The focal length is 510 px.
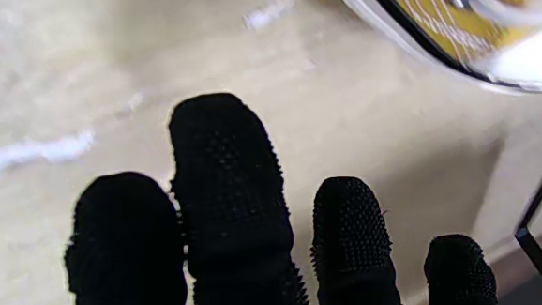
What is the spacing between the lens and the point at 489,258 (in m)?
0.43

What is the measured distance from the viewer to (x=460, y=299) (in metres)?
0.13

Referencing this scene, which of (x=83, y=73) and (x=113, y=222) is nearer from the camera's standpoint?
(x=113, y=222)

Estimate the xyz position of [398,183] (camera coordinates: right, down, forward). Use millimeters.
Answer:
(68, 16, 263)

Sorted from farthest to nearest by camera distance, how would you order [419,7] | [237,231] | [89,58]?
1. [89,58]
2. [419,7]
3. [237,231]

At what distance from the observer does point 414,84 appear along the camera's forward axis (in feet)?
0.67

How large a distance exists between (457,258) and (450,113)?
0.357 ft

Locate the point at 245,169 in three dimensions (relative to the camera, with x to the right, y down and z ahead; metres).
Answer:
(-0.004, 0.003, 0.094)

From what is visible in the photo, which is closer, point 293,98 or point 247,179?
point 247,179

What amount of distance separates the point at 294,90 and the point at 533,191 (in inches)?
10.19

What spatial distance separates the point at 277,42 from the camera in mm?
163

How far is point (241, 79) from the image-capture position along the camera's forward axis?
16.9 centimetres

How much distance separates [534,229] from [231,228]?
406 millimetres

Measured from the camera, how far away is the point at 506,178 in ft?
1.04

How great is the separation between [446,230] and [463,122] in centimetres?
12.7

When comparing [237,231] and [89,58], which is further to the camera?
[89,58]

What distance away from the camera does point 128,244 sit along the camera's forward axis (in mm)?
100

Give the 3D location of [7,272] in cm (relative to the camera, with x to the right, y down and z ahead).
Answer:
(-9.1, 4.3, 19.6)

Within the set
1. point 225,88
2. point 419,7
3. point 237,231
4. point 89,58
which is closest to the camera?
point 237,231

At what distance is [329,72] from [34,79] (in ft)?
0.29

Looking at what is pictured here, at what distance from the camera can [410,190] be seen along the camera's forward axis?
27.3 centimetres

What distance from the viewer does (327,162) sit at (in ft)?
0.73

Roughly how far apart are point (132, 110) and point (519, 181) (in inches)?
10.62
